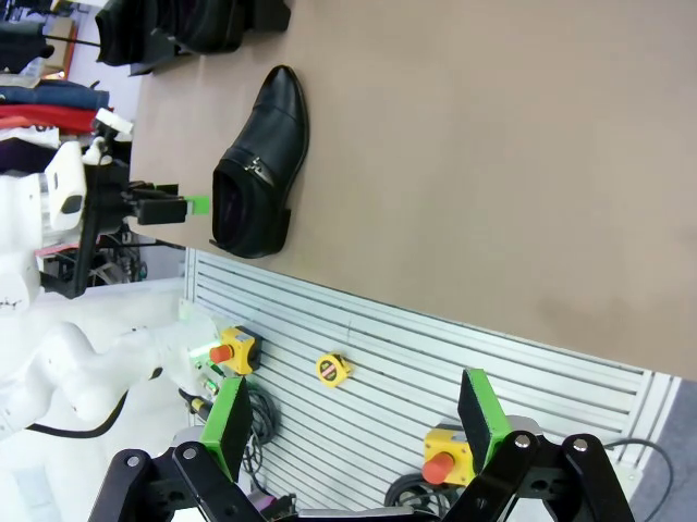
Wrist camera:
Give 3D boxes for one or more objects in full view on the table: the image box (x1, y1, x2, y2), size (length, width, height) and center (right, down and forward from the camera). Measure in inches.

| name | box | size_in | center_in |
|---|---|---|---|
| black leather shoe | [211, 65, 309, 259] | [10.3, 3.3, 3.6] | [-4.4, -5.4, 20.3] |

